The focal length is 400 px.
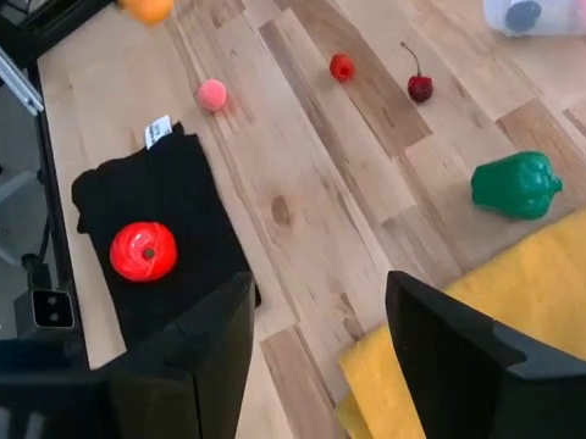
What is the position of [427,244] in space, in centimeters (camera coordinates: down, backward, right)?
(2.0, -32.2, 10.9)

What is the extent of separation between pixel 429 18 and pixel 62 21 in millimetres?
519

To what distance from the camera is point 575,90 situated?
317 millimetres

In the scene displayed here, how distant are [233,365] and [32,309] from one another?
0.386 metres

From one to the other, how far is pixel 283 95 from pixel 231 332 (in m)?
0.370

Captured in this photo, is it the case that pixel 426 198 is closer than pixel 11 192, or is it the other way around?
pixel 426 198

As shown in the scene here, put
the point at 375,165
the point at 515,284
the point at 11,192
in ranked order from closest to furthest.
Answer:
the point at 515,284 → the point at 375,165 → the point at 11,192

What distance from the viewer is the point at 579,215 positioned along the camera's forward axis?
278 mm

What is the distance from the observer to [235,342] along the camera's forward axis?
0.081 m

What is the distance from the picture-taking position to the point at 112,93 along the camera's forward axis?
51.4 centimetres

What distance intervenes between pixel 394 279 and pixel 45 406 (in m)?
0.081

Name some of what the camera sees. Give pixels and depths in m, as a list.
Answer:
- pink berry (210,94): 0.424 m
- small red berry (342,67): 0.386 m
- dark cherry (419,87): 0.351 m

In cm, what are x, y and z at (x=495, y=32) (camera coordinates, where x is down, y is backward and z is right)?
(-16.8, -35.5, 18.1)

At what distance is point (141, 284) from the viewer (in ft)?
1.269

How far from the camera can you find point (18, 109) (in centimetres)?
197.6

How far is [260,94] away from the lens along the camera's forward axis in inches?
16.78

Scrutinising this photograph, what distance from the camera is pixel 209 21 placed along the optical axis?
0.490 meters

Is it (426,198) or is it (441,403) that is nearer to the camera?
(441,403)
